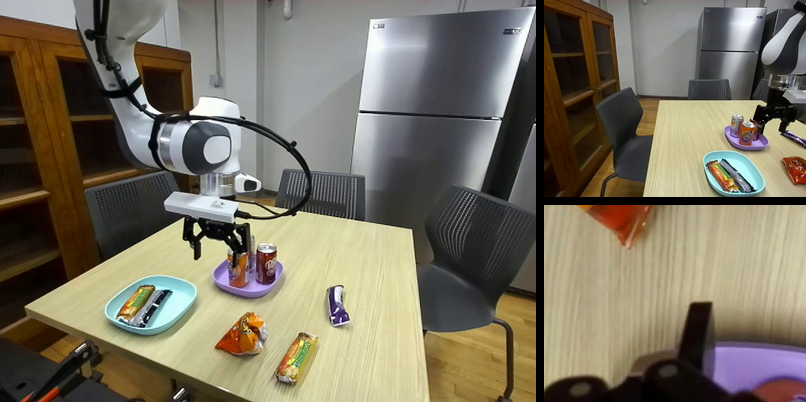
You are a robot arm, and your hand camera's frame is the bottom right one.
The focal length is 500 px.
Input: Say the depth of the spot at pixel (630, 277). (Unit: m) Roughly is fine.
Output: 0.31
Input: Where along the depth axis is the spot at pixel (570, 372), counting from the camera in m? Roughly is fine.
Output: 0.34
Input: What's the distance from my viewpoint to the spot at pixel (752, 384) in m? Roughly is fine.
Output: 0.33
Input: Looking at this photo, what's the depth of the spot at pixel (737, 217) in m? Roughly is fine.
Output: 0.29
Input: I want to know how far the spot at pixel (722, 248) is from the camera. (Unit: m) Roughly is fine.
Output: 0.30
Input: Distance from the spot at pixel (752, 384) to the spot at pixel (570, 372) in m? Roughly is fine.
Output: 0.12
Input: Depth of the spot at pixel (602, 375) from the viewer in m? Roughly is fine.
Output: 0.34
